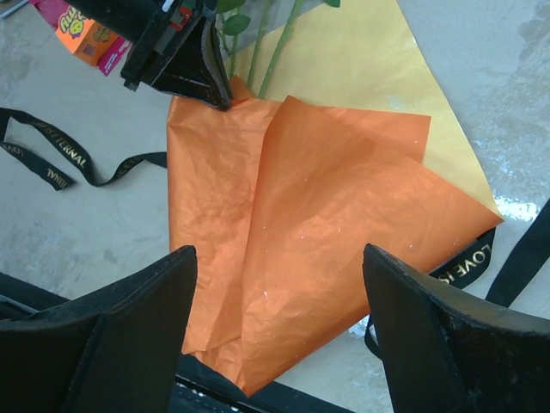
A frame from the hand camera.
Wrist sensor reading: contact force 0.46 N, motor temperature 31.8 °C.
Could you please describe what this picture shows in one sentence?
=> A black gripper is held over folded orange wrapping paper and a yellow sheet, with green stems, black ribbon and a second black robotic device nearby.
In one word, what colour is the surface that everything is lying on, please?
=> Grey
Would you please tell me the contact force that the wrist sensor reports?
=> The reported contact force is 0.46 N.
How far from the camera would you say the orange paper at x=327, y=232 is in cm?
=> 27.5
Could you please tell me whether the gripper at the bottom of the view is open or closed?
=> The gripper is open.
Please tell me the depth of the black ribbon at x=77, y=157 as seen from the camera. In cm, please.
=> 44.1
